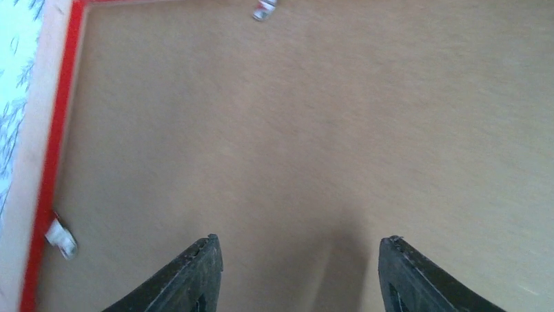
Question: If you want to line up with the brown backing board at [329, 128], is it a left or a right move?
Answer: Right.

Question: Determine the axial distance between the fingertips and the brown backing board at [329, 128].
Answer: Approx. 39mm.

